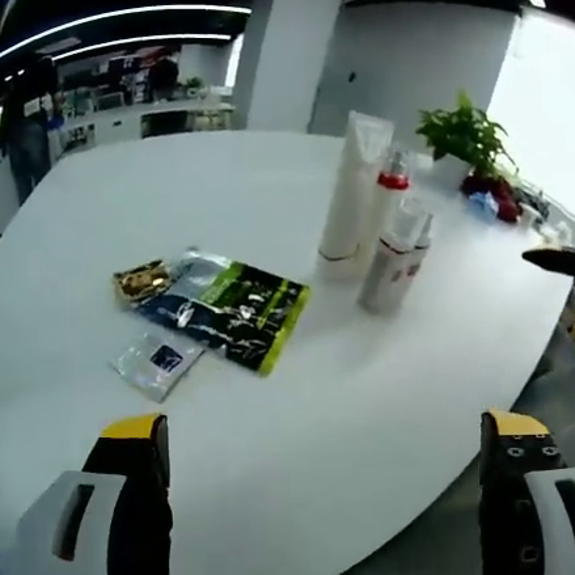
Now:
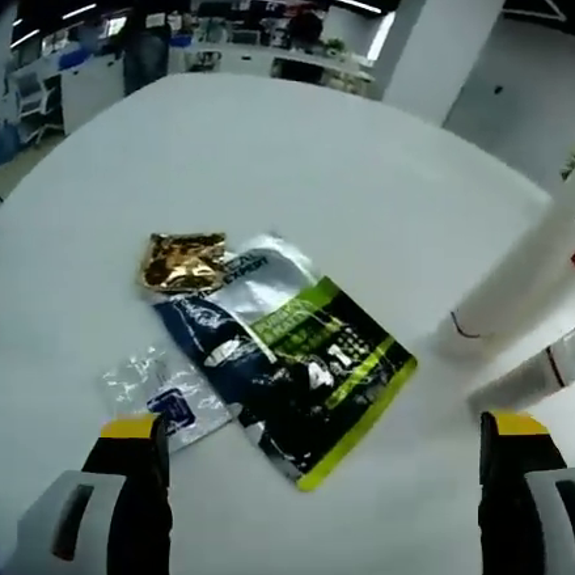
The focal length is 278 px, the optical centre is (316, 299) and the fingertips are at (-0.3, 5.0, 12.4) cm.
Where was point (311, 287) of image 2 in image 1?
[226, 270]
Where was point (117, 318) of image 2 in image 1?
[110, 326]
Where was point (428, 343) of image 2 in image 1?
[315, 276]
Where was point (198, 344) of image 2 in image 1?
[170, 318]
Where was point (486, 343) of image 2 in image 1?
[354, 261]
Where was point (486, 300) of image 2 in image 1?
[336, 232]
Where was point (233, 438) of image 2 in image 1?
[209, 358]
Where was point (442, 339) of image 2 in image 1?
[322, 270]
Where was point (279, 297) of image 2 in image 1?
[209, 280]
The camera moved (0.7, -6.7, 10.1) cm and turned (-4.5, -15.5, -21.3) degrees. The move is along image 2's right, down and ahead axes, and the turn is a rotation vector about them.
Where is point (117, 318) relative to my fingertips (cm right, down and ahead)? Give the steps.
In image 1: (110, 326)
Lens distortion: too large to triangulate
Depth ≈ 14.9 cm
Right of the camera ≈ -13.2 cm
Down from the camera ≈ 1.3 cm
Offset = (right, down, depth) - fingertips = (-13.2, 1.3, 14.9) - (-0.3, 5.0, 12.4) = (-12.9, -3.7, 2.5) cm
Between the fingers? no
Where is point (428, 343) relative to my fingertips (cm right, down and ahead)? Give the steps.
In image 1: (315, 276)
Lens distortion: small
With the camera's turn undone = (315, 276) rotated by (4.5, 15.5, 21.3) degrees = (404, 268)
Parallax in y = 268 - 343 = -75 px
Pixels from centre = 268 - 299 = -31 px
Depth = (focal length · move down - pixels from centre · move ahead) / parallax = (278 · (-6.7) - (-31) · 10.1) / (-75) = (-1862.6 - (-313.1)) / (-75) = -1549.5 / (-75) = 20.7 cm
Right of the camera ≈ 9.0 cm
Down from the camera ≈ 3.6 cm
Offset = (right, down, depth) - fingertips = (9.0, 3.6, 20.7) - (-0.3, 5.0, 12.4) = (9.3, -1.4, 8.3) cm
Between the fingers? no
